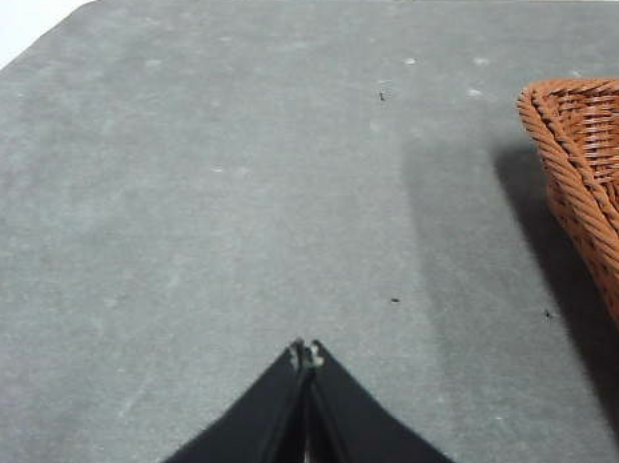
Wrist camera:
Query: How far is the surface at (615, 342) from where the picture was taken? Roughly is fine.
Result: 0.28 m.
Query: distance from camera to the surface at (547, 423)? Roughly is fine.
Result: 0.24 m.
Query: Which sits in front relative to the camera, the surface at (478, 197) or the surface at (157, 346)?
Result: The surface at (157, 346).
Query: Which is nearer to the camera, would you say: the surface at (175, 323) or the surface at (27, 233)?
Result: The surface at (175, 323).
